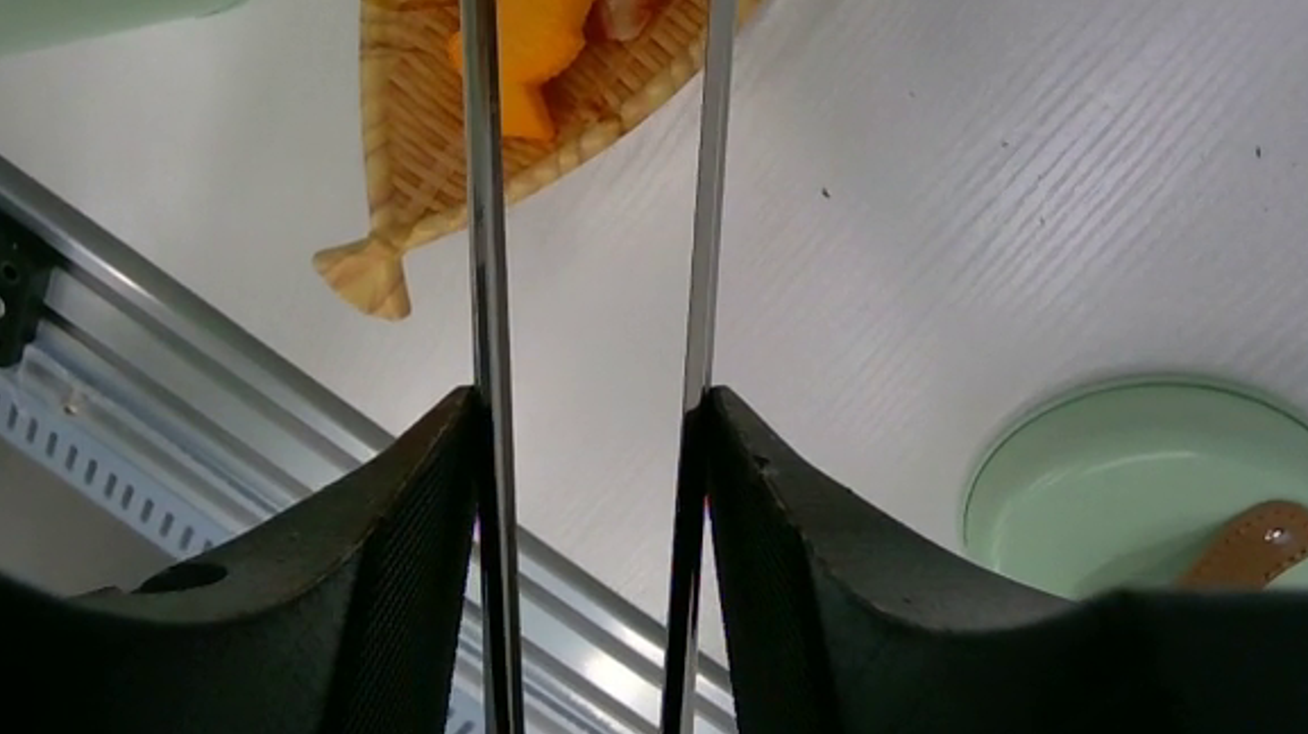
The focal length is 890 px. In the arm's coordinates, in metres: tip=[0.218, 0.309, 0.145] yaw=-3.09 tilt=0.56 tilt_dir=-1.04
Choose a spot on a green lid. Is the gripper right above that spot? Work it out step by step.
Green lid: at (1107, 488)
Spot straight below the gripper: (715, 189)
Offset right in the picture ≈ 0.117 m
Offset up in the picture ≈ -0.071 m
Picture right, in the arm's axes = (cos(yaw), sin(yaw)) = (cos(-3.09), sin(-3.09)) = (-0.999, -0.052)
Picture up, in the arm's axes = (-sin(yaw), cos(yaw)) = (0.052, -0.999)
Move = offset right * picture right + offset up * picture up = 0.117 * (-0.999, -0.052) + (-0.071) * (0.052, -0.999) = (-0.121, 0.065) m
Goal = tip + move = (0.218, 0.309) + (-0.121, 0.065) = (0.097, 0.374) m
Length of the move = sqrt((-0.121)^2 + 0.065^2) = 0.137 m
Lined up (within 0.02 m)? 0.137 >= 0.02, so no
